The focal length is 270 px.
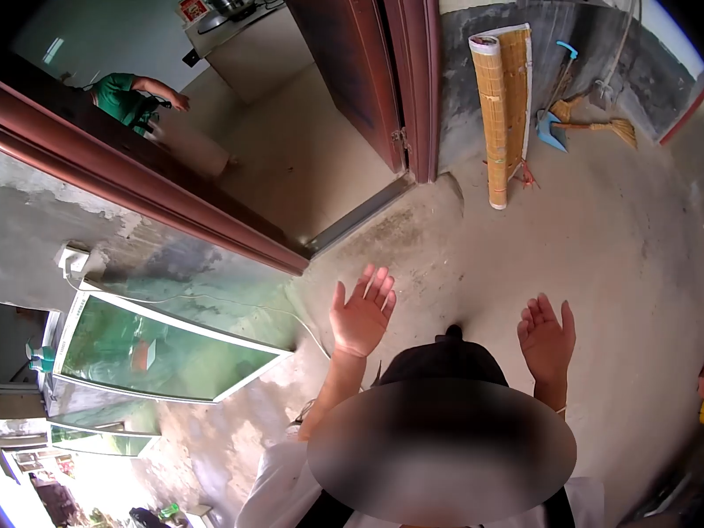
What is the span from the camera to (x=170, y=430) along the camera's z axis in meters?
1.65

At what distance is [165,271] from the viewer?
806 mm

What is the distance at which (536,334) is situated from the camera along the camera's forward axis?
351 mm

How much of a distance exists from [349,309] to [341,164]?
1.34 metres

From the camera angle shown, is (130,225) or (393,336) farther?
(393,336)

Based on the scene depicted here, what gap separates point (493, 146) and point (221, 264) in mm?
1235

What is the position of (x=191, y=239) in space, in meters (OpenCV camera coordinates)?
(-0.516, -0.087, 0.766)

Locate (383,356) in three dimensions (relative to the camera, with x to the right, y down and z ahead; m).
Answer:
(0.184, 0.526, 1.491)

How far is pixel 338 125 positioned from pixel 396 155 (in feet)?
1.65

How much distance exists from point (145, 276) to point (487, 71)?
4.429 feet

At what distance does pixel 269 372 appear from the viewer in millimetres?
1519

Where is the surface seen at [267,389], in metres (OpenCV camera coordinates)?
(-0.531, 0.780, 1.517)

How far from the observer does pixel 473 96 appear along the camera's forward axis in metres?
0.91

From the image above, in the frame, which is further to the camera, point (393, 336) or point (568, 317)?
point (393, 336)

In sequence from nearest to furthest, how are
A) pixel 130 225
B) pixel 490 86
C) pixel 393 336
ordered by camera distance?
pixel 130 225 < pixel 490 86 < pixel 393 336

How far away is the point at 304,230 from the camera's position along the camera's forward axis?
5.147 feet

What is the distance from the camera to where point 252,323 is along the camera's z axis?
5.263ft

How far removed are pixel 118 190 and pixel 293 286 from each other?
1.15 meters

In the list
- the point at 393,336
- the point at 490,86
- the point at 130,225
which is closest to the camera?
the point at 130,225

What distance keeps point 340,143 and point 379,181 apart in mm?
371

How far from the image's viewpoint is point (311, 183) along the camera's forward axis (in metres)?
1.64

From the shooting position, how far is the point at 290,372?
1486mm
